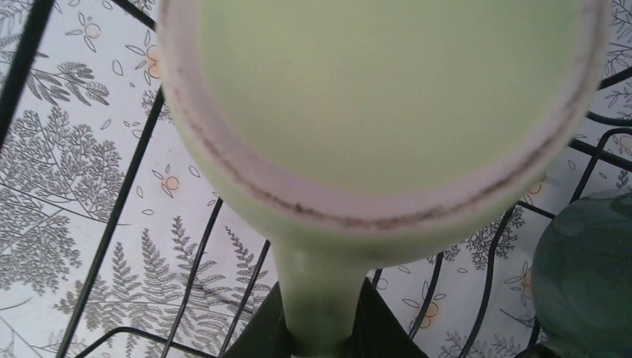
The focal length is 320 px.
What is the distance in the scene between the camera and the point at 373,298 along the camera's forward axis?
7.6cm

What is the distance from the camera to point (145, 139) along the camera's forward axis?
0.178m

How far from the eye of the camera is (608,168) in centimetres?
17.7

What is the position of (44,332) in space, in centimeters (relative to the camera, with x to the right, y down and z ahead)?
(-15.9, 8.8, 18.5)

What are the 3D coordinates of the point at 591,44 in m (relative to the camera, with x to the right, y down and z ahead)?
(0.044, -0.022, 0.051)

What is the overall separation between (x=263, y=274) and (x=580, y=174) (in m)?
0.187

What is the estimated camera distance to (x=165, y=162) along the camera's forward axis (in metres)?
0.179

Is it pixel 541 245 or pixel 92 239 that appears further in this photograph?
pixel 92 239

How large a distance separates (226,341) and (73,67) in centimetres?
17.7

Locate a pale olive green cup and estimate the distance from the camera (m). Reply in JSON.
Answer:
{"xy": [373, 89], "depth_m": 0.050}

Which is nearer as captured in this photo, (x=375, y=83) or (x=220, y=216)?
(x=375, y=83)

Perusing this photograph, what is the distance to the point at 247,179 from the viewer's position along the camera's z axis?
49 mm

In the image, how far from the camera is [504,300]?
18.2 centimetres

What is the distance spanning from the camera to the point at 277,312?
0.236ft

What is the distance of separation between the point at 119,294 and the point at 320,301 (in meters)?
0.169

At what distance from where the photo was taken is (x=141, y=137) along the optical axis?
17.8 cm

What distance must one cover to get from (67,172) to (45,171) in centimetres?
1.2
